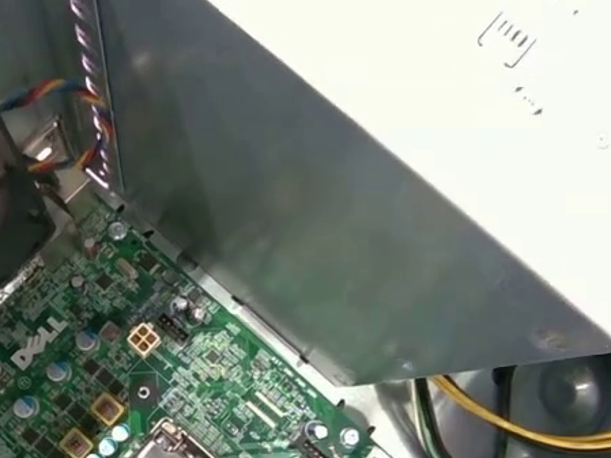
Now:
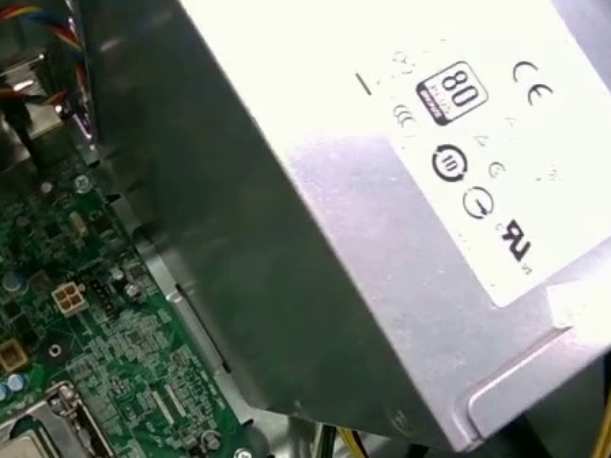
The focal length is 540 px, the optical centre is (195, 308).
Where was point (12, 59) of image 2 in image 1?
[32, 134]
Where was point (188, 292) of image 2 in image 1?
[246, 300]
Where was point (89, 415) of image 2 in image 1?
[196, 442]
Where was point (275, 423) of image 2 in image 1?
[364, 395]
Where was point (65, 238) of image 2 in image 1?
[118, 285]
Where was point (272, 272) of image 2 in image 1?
[374, 248]
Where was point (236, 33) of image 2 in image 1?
[307, 44]
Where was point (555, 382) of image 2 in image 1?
out of view
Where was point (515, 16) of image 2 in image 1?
out of view
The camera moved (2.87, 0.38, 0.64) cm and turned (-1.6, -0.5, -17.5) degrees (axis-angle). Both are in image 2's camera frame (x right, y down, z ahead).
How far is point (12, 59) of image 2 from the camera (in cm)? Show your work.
Match in image 1: (32, 134)
Lens distortion: small
With the camera's turn undone = (32, 134) rotated by (1.6, 0.5, 17.5) degrees = (98, 77)
Disparity in x = 98 - 12 = 86 px
Pixels from centre = 98 - 195 = -97 px
Depth = (focal length * move right - pixels from centre * move ahead) / disparity = (540 * 2.87 - (-97) * 0.64) / 86 = (1549.8 - (-62.08)) / 86 = 1611.88 / 86 = 18.7 cm
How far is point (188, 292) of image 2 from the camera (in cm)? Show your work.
Match in image 1: (246, 300)
Lens distortion: small
With the camera's turn undone = (246, 300) rotated by (1.6, 0.5, 17.5) degrees = (253, 302)
Disparity in x = 253 - 188 = 65 px
Pixels from centre = 253 - 195 = 58 px
Depth = (focal length * move right - pixels from centre * move ahead) / disparity = (540 * 2.87 - 58 * 0.64) / 65 = (1549.8 - 37.12) / 65 = 1512.68 / 65 = 23.3 cm
